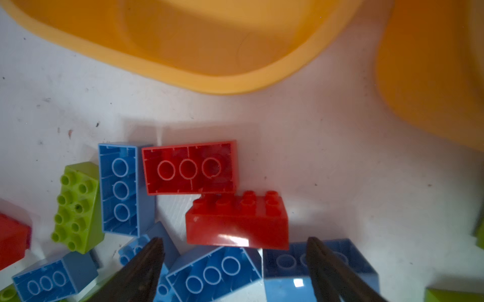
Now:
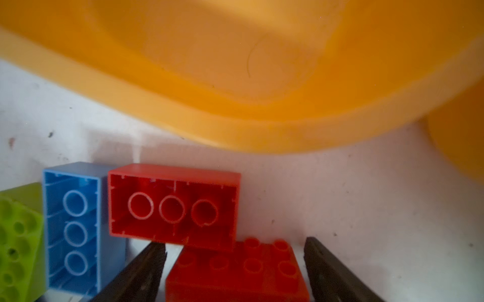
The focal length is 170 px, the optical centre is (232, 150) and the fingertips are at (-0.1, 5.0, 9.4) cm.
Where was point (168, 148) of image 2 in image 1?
[182, 132]
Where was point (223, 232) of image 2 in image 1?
[226, 181]
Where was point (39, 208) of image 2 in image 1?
[95, 175]
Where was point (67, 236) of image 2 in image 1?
[115, 192]
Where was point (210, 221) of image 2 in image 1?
[216, 173]
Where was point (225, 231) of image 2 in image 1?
[227, 180]
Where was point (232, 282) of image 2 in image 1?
[233, 213]
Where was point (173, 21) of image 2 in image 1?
[180, 30]
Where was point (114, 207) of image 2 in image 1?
[148, 173]
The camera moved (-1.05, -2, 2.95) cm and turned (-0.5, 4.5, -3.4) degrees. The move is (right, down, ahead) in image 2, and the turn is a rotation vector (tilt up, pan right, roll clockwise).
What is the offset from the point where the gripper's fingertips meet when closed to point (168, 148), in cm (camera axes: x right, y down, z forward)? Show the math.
In image 1: (182, 132)
Lens distortion: small, but non-square pixels can throw off triangulation
Depth ≈ 10.2 cm
Right of the camera = (x - centre x) · depth / focal length = (168 - 232) · 10.2 / 170 = -3.8 cm
Down from the camera = (y - centre y) · depth / focal length = (148 - 150) · 10.2 / 170 = -0.1 cm
From the fingertips = (right, down, depth) - fingertips = (-3.8, -0.1, 10.2) - (-0.1, 5.0, 9.4) = (-3.7, -5.1, 0.8) cm
Between the fingers? no
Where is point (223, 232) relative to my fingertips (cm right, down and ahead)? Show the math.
In image 1: (226, 181)
Lens distortion: small
Without the rotation = (226, 181) rotated by (0.5, -4.5, 3.4) degrees = (211, 179)
Shift in y = 179 - 232 = -53 px
Pixels from centre = 179 - 150 = 29 px
Depth = (focal length · move down - pixels from centre · move ahead) / shift = (170 · (-2) - 29 · 2.95) / (-53) = (-340 - 85.55) / (-53) = -425.55 / (-53) = 8.0 cm
Right of the camera ≈ -0.4 cm
Down from the camera ≈ 3.7 cm
From the fingertips = (right, down, depth) - fingertips = (-0.4, 3.7, 8.0) - (-0.1, 5.0, 9.4) = (-0.3, -1.3, -1.4) cm
Between the fingers? no
